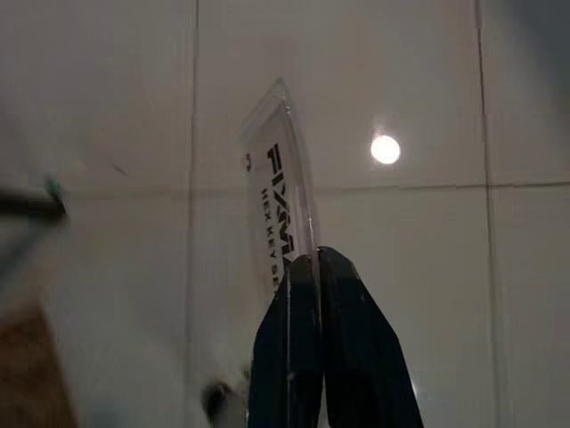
Give the depth of pixel 41,95 relative to the camera. (in millimetres)
Around 888 mm.
Please estimate how far pixel 75,135 lies from pixel 491,26. (in millimetres)
Around 978 mm.
Pixel 75,135 — depth, in millimetres?
Around 862 mm.
